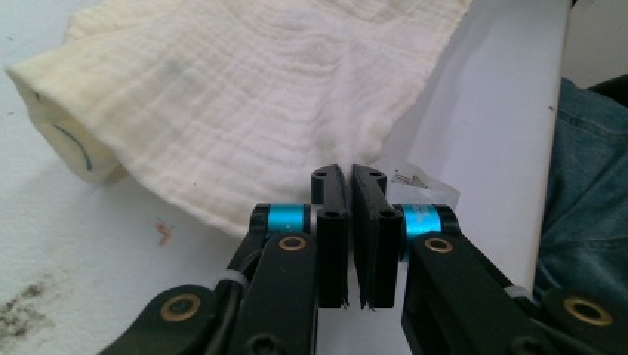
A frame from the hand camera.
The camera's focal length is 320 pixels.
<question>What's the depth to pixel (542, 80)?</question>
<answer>Approx. 8.3 in</answer>
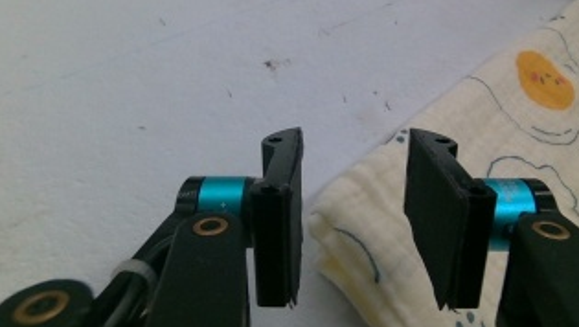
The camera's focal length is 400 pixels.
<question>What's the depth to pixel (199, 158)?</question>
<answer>Approx. 6.1 in</answer>
